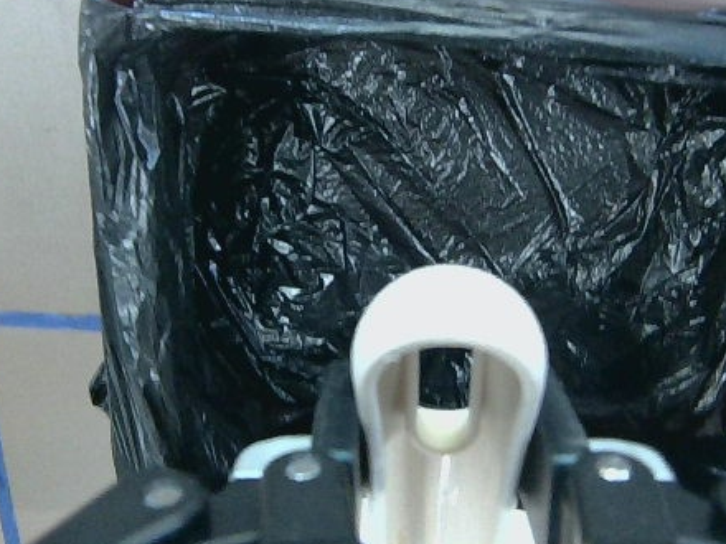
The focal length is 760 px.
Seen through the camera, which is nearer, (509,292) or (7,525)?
(509,292)

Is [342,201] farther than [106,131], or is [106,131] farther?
[342,201]

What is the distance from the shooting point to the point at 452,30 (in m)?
0.256

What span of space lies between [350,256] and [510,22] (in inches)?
6.76

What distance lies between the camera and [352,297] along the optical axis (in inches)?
15.88

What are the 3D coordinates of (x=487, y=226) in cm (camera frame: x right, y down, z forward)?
(6.3, -2.3, 38.5)

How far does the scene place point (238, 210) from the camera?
388 millimetres

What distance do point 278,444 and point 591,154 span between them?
28.9 centimetres

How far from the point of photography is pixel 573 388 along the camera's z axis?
0.417 m

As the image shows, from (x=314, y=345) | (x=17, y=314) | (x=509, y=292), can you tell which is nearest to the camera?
(x=509, y=292)

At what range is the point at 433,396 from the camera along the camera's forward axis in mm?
392

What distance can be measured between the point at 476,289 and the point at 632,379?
1.045 feet

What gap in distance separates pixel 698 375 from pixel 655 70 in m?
0.204

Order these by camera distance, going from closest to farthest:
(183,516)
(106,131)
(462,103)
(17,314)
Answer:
(183,516) < (106,131) < (462,103) < (17,314)

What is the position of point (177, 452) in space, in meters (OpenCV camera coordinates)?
(-0.080, 0.078, 0.337)

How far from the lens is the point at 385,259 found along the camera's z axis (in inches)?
15.59

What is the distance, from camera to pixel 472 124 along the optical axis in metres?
0.367

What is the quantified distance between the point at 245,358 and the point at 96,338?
3.87 inches

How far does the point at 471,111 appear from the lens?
36.5cm

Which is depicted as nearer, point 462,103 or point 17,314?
point 462,103

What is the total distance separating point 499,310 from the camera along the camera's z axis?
0.124 meters

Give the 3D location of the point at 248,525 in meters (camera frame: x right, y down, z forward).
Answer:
(-0.016, 0.035, 0.107)

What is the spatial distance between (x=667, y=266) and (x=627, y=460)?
0.309m
